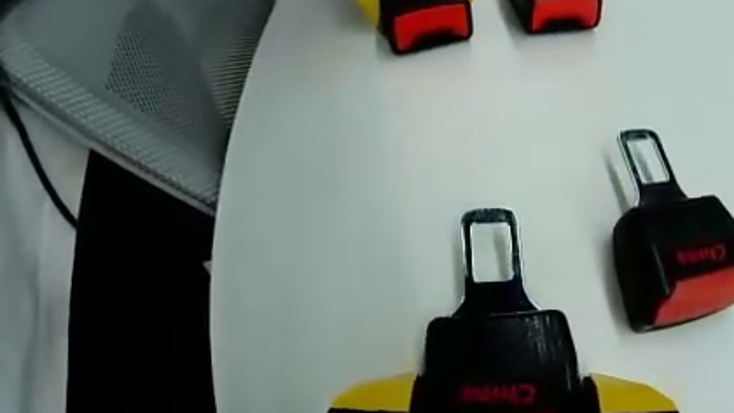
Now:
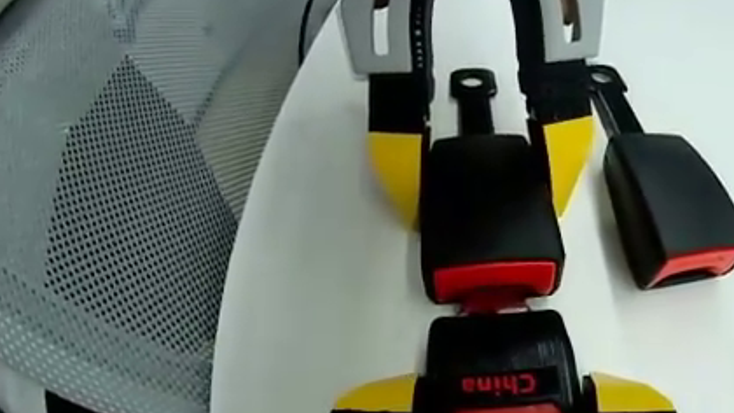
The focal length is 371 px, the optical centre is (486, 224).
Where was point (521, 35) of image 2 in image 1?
out of view
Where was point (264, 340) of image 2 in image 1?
[274, 108]
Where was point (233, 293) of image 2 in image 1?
[250, 95]
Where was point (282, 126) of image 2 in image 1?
[277, 10]
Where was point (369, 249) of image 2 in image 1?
[347, 47]
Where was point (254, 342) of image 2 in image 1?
[266, 112]
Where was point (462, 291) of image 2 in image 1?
[407, 36]
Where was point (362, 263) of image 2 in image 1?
[343, 53]
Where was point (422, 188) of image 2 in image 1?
out of view
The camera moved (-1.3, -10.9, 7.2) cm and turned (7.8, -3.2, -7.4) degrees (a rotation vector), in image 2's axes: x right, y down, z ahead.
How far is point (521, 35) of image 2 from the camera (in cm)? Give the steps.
In image 1: out of view, so can't triangulate
Depth by eye ≈ 12.7 cm
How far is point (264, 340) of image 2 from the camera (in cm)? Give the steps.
In image 1: (274, 108)
Lens distortion: too large to triangulate
Depth by eye ≈ 13.4 cm
